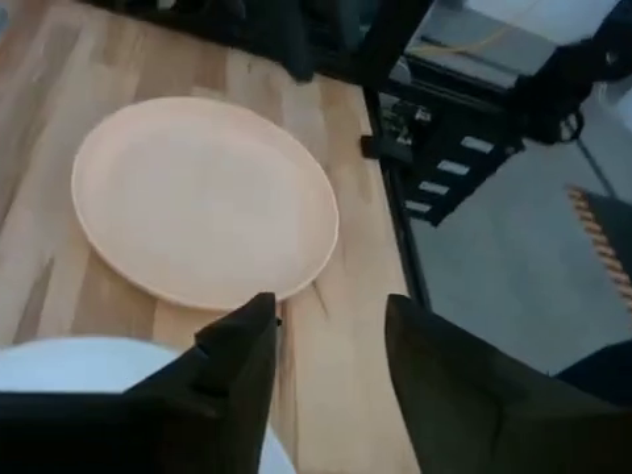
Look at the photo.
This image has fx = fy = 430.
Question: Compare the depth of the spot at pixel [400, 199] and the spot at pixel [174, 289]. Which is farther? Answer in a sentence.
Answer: That's the spot at pixel [400, 199].

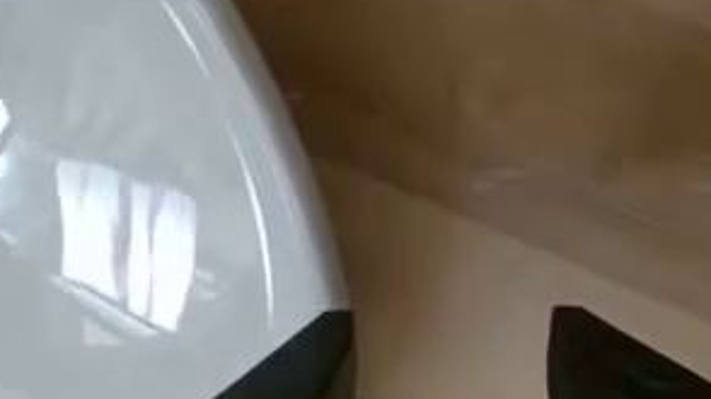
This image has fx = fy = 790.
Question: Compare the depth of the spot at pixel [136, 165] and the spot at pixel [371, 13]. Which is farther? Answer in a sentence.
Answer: That's the spot at pixel [136, 165].

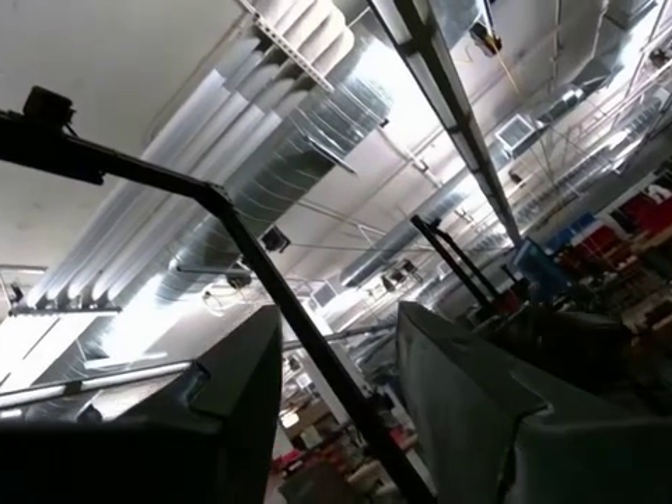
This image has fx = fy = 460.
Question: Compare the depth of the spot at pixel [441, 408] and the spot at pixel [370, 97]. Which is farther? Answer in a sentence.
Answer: That's the spot at pixel [370, 97].

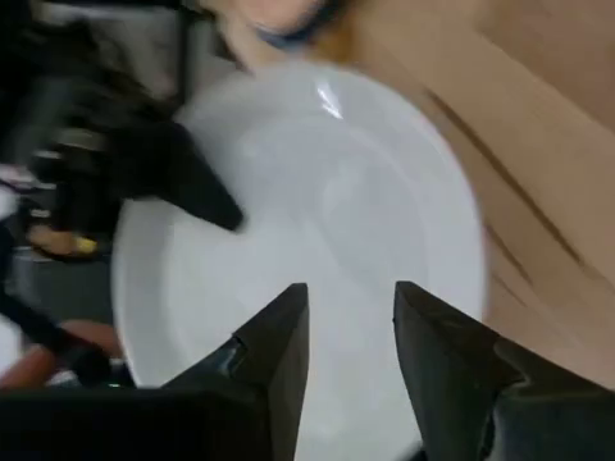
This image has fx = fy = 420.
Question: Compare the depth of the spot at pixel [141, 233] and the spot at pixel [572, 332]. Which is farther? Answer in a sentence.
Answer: That's the spot at pixel [141, 233].

